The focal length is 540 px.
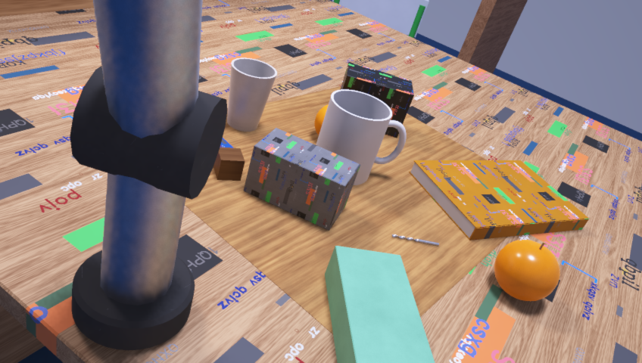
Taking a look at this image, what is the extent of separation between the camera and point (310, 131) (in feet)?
2.84

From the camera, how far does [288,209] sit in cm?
66.8

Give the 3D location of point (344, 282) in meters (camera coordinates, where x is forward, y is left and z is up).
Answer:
(0.525, -0.023, -0.099)

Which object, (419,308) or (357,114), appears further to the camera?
(357,114)

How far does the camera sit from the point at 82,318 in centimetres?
43.8

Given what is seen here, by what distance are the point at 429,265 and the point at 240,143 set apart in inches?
12.55

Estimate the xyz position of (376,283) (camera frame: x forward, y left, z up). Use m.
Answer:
(0.536, -0.056, -0.103)

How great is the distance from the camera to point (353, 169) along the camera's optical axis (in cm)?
66.1

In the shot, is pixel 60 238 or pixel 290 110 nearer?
pixel 60 238

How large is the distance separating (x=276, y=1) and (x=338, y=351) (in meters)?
1.15

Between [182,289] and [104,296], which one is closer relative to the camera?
[104,296]

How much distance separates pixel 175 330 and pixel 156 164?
0.586ft

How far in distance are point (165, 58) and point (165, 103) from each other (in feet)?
0.12

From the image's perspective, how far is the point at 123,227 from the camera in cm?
40.3

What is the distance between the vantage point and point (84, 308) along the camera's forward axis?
17.07 inches

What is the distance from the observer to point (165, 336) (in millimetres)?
458

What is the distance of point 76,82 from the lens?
0.79 m
